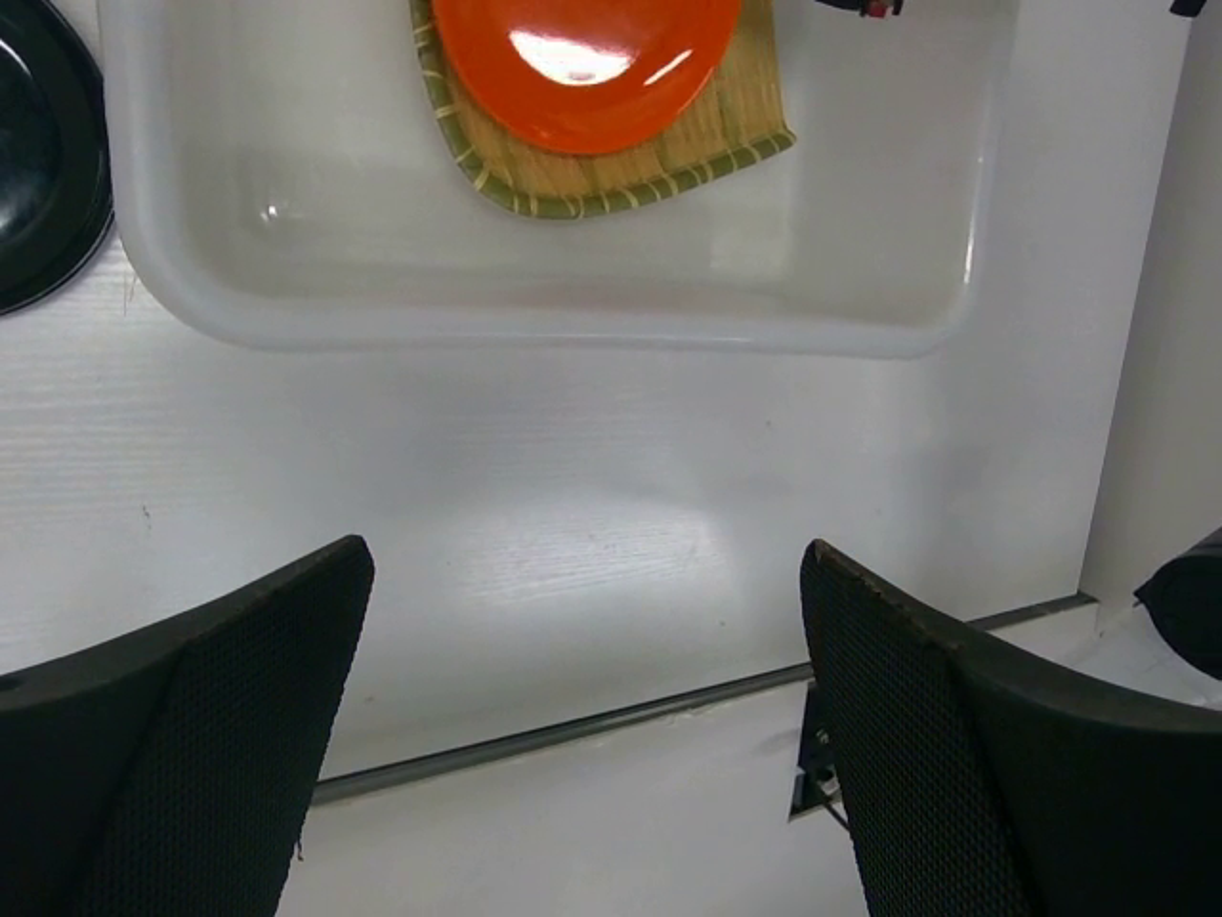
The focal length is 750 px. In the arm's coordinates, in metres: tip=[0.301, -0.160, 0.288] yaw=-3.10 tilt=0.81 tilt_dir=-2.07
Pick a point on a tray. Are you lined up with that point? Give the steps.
Tray: pixel (615, 184)
Where the gripper would land, going straight down: (345, 397)
Error right in the picture ≈ 0.137 m
Error up in the picture ≈ 0.110 m
Picture right, in the arm's axes = (cos(yaw), sin(yaw)) = (cos(-3.10), sin(-3.10)) = (-0.999, -0.042)
Picture up, in the arm's axes = (-sin(yaw), cos(yaw)) = (0.042, -0.999)
Move = error right × picture right + error up × picture up = 0.137 × (-0.999, -0.042) + 0.110 × (0.042, -0.999) = (-0.132, -0.116) m
Target = tip + move = (0.301, -0.160) + (-0.132, -0.116) = (0.169, -0.276) m
Distance to move = √((-0.132)² + (-0.116)²) = 0.176 m
Lined up (within 0.02 m)? 0.176 ≥ 0.02, so no
